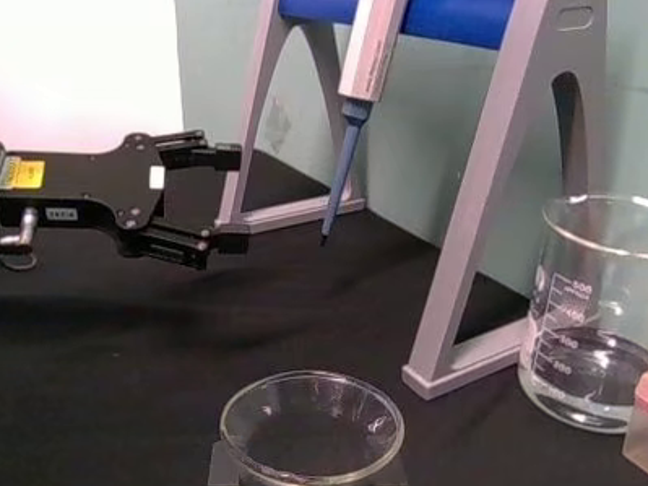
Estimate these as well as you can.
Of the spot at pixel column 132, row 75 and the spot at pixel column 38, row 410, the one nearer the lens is the spot at pixel column 38, row 410.
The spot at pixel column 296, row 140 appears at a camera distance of 80 cm.
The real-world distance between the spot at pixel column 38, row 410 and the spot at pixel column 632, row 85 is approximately 43 cm.
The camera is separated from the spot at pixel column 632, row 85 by 42 cm.
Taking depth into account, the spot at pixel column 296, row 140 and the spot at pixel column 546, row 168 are 37 cm apart.
